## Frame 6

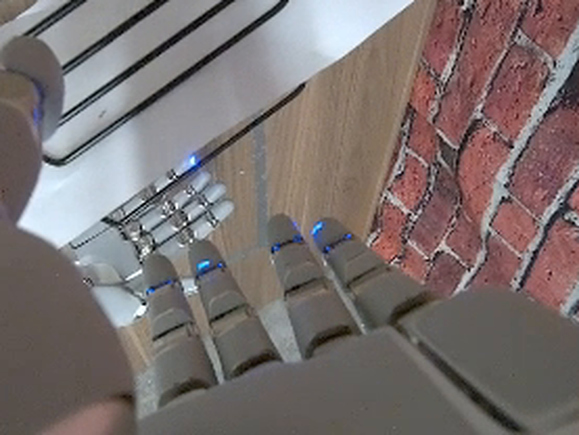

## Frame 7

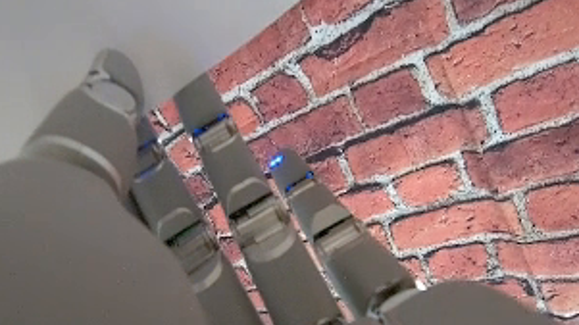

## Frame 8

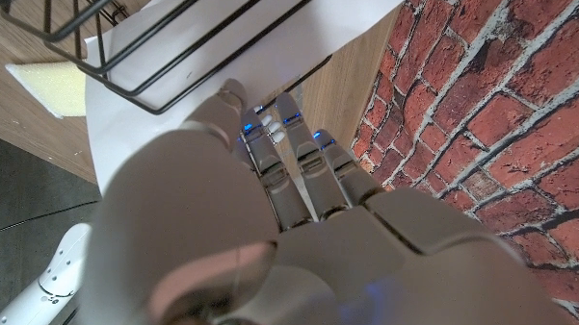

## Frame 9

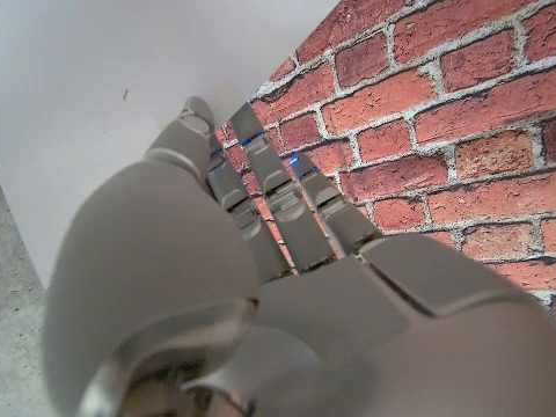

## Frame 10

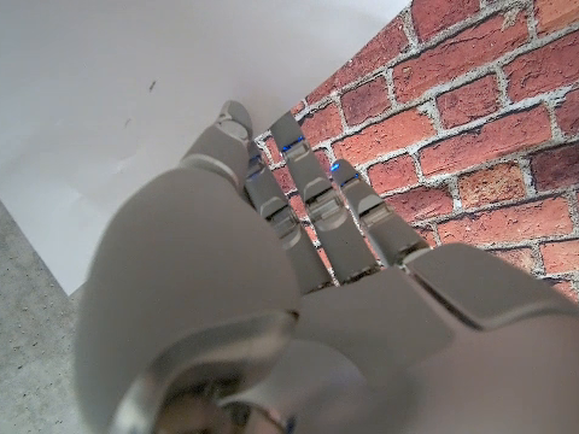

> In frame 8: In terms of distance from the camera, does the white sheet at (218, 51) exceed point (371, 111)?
Nope.
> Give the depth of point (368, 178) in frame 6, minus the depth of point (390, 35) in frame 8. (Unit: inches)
11.9 in.
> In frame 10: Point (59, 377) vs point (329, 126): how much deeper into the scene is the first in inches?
8.6 in.
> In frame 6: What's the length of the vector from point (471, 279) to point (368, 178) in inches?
8.7 in.
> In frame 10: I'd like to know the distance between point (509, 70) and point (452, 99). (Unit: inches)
2.9 in.
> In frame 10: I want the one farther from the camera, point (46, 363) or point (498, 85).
Point (46, 363).
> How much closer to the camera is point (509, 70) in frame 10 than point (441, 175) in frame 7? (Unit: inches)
8.4 in.
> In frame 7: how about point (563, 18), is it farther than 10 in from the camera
Yep.
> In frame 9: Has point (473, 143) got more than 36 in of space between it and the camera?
Nope.
